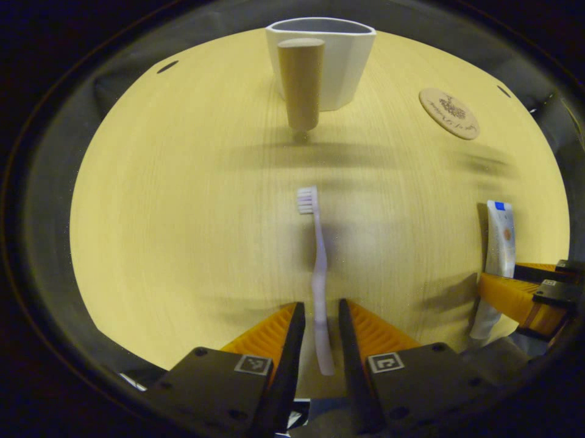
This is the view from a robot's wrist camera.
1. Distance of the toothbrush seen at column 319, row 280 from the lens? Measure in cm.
13.7 cm.
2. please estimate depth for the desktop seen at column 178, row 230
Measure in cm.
16.0 cm.
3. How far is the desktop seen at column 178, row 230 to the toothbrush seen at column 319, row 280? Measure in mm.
134 mm.
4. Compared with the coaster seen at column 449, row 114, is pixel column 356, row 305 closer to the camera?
Yes.
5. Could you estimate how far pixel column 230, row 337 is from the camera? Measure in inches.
5.5 in.
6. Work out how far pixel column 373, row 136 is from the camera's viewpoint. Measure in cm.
15.9 cm.
